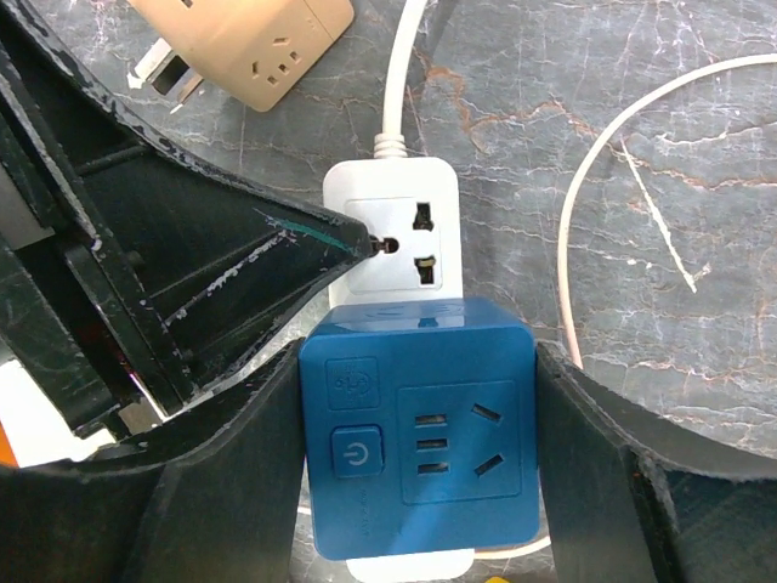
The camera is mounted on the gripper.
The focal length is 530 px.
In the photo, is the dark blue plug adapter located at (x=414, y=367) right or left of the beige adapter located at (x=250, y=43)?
Right
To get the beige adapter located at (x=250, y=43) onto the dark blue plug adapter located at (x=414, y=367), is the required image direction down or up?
Down
